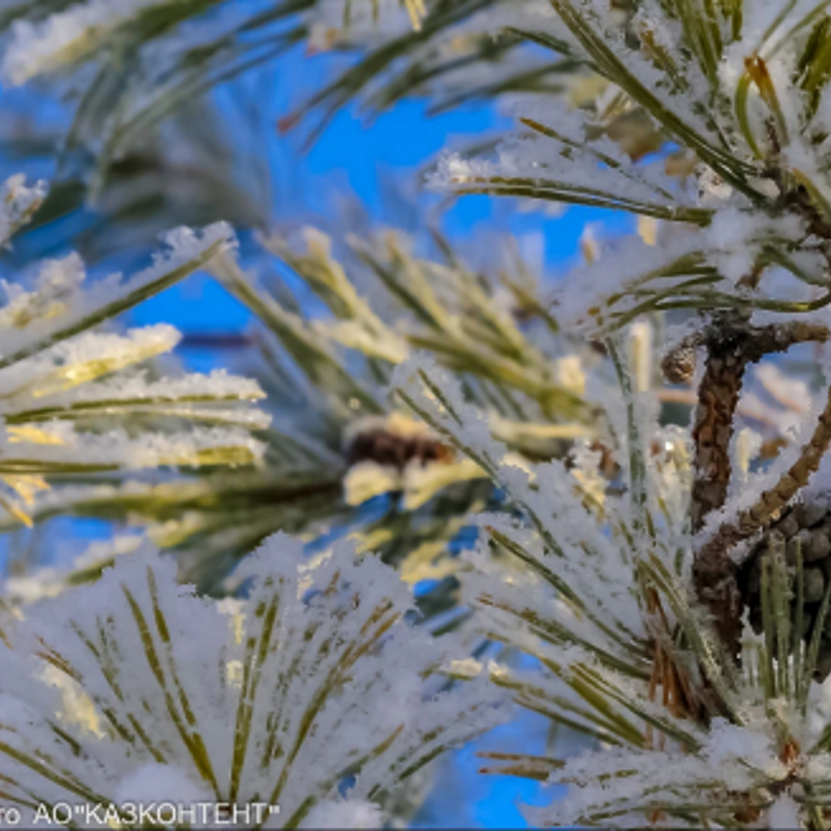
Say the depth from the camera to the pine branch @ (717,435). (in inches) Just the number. 14.2
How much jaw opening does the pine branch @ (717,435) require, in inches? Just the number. 0.3
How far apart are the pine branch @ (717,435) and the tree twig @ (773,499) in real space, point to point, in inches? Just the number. 1.2
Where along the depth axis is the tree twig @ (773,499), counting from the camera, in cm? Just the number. 33.4
